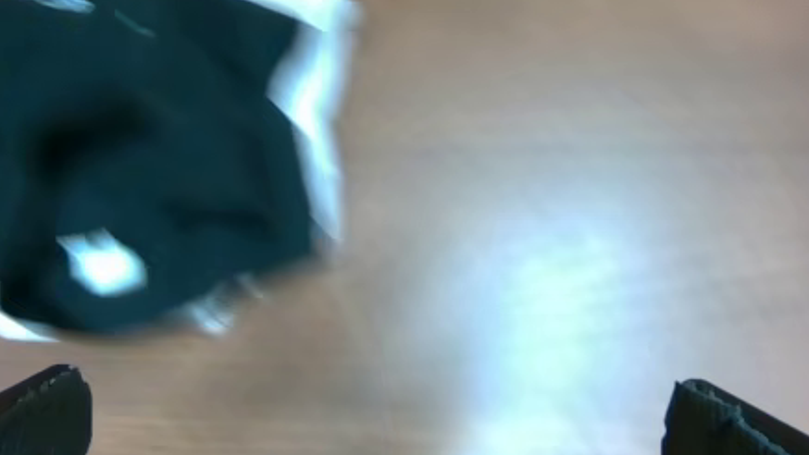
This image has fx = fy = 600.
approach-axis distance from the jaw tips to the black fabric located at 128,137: 248 mm
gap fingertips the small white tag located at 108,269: 281 mm
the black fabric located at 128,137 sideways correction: Left by 145 mm
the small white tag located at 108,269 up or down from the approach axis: Down
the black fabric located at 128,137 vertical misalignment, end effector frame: Down by 52 mm
